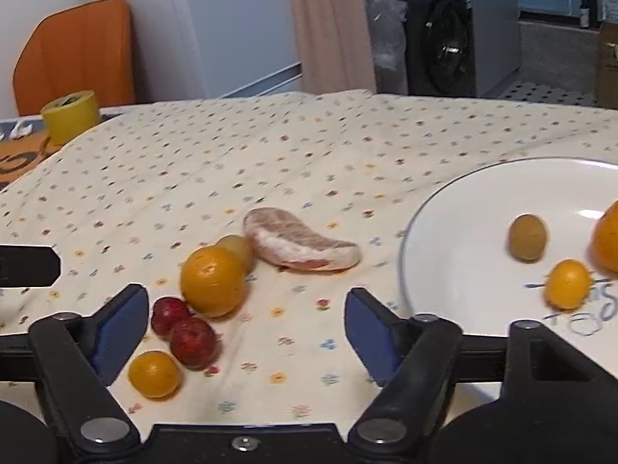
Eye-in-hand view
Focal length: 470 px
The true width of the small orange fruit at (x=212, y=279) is 1.4 in.
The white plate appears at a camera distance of 9.3 in.
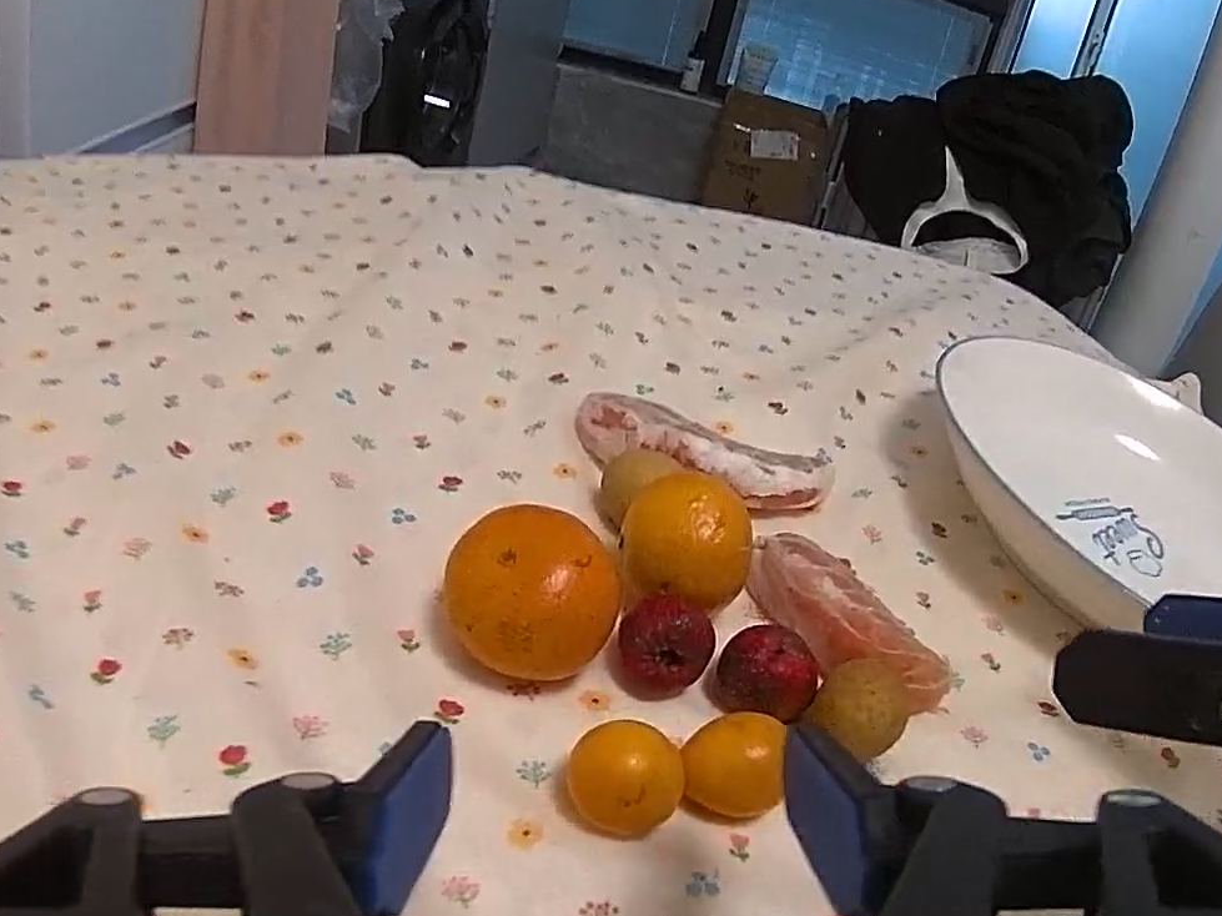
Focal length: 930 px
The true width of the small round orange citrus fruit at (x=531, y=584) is 1.7 in.
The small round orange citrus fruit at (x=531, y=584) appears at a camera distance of 8.4 in.
